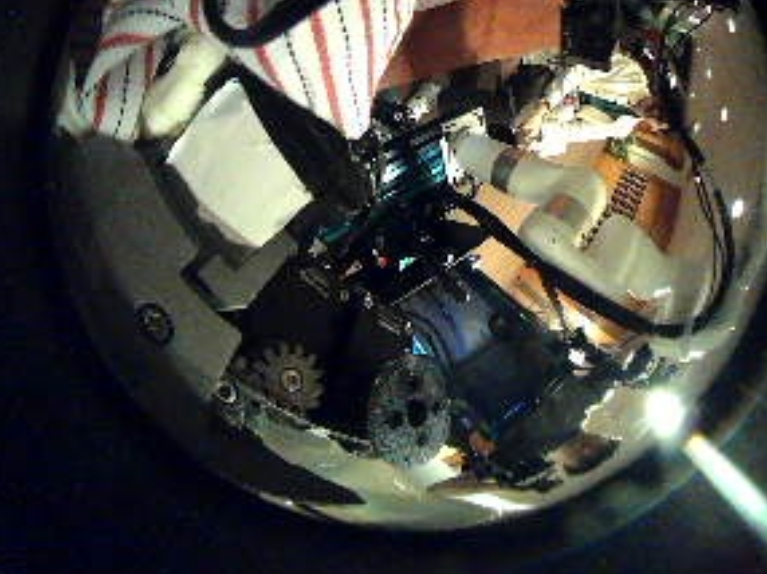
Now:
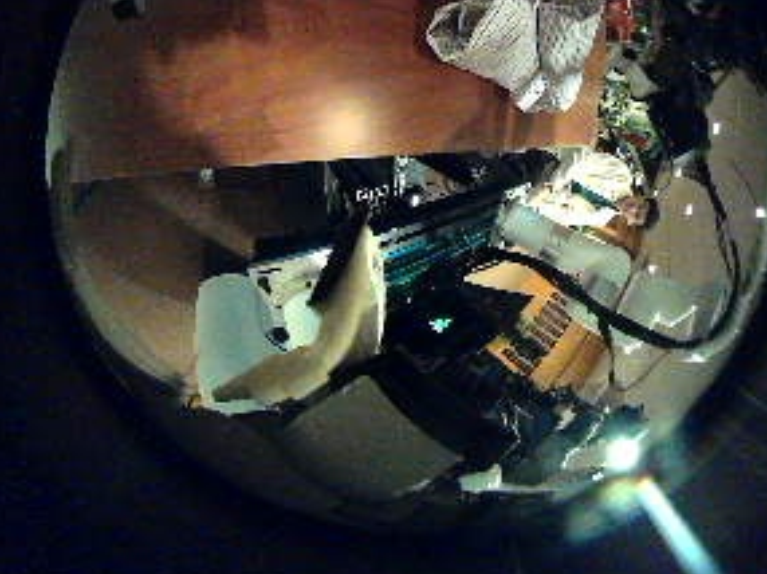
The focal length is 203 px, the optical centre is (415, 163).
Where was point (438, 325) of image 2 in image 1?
[403, 264]
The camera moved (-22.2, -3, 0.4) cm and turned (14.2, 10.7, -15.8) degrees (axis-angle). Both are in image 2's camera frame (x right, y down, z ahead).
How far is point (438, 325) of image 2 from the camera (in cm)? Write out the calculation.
Same point in image 1: (403, 264)
Lens distortion: too large to triangulate
Depth: about 33.6 cm
